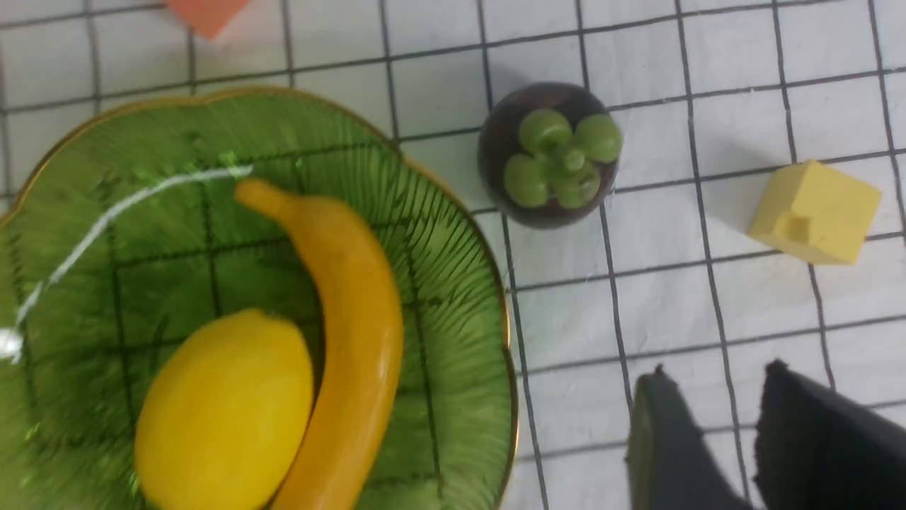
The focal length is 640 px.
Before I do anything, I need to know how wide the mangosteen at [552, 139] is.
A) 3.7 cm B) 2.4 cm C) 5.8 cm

C

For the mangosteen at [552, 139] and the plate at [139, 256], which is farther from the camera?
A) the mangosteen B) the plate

B

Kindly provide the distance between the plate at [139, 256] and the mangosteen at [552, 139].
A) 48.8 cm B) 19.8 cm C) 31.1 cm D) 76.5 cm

B

